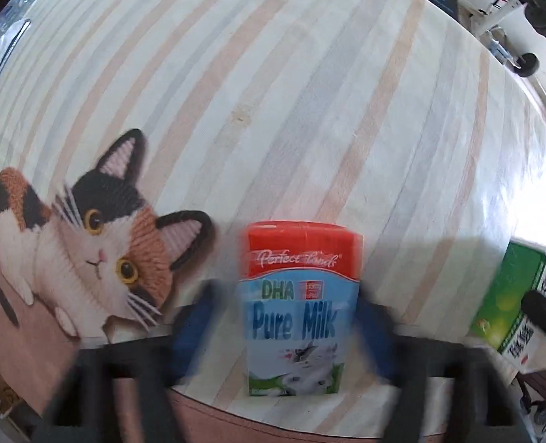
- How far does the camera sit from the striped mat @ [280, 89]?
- Somewhere near 0.110m.
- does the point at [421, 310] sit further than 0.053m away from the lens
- yep
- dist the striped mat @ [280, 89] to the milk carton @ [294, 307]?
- Looks like 0.102m.
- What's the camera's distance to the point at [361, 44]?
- It's roughly 0.110m from the lens.
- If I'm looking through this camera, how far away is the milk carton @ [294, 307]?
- The milk carton @ [294, 307] sits about 0.095m away.
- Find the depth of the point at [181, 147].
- Maybe 0.110m.
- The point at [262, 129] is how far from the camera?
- Around 0.111m.
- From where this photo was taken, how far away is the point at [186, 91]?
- Roughly 0.108m from the viewpoint.
